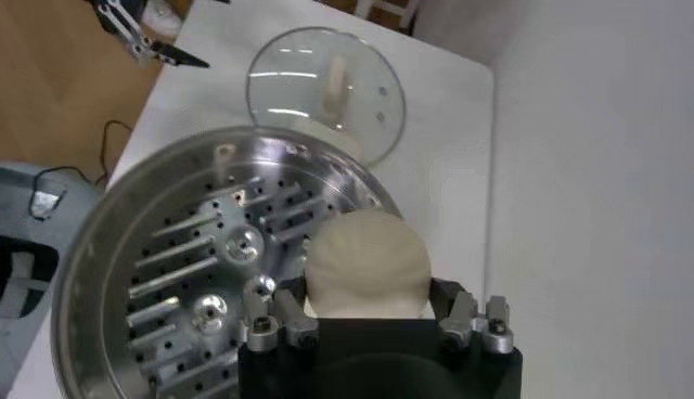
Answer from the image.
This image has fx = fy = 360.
Depth to the creamy-white baozi located at column 365, row 266, please.
1: 12.6 cm
2: 21.8 cm
3: 37.8 cm
4: 65.5 cm
-> 2
the camera and pixel column 425, row 91 less than 40 cm apart?
1: Yes
2: No
-> 2
I want to know how far pixel column 291, row 117 is from the camera.
1: 176.9 cm
2: 59.6 cm
3: 102.6 cm
4: 34.6 cm
-> 2
